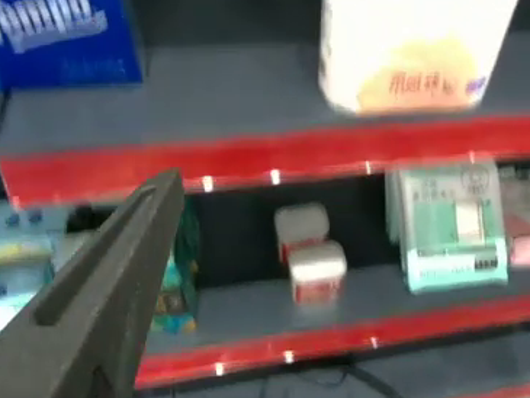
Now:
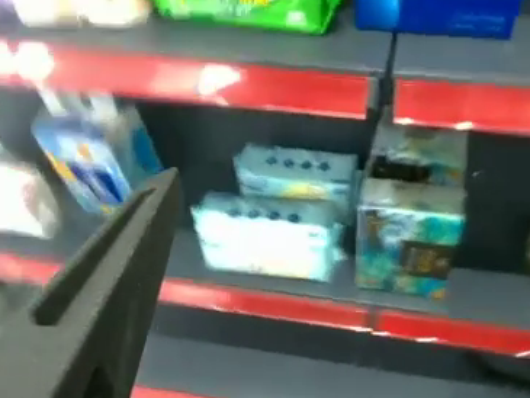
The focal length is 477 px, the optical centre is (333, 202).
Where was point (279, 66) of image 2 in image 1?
out of view
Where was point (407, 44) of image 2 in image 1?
[20, 105]
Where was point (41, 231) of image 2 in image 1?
out of view
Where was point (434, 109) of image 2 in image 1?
[52, 186]
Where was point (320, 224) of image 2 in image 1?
[29, 292]
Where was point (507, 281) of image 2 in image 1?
[260, 290]
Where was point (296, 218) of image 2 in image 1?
[3, 291]
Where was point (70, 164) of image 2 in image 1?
out of view
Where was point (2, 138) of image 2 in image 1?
out of view
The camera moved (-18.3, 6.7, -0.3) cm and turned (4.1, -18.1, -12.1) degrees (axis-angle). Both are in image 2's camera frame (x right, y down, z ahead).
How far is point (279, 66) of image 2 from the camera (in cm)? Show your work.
Same point in image 1: out of view, so can't triangulate
Depth by eye: about 43.9 cm
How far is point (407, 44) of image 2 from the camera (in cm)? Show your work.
Same point in image 1: (20, 105)
Lens distortion: small
Without the rotation = (20, 105) rotated by (-4.1, 18.1, 12.1) degrees = (224, 110)
Disparity in x = 224 - 407 = -183 px
Pixels from centre = 224 - 333 = -109 px
Depth = (focal length * move right - pixels from centre * move ahead) / disparity = (477 * (-18.3) - (-109) * (-0.3)) / (-183) = (-8729.1 - 32.7) / (-183) = -8761.8 / (-183) = 47.9 cm
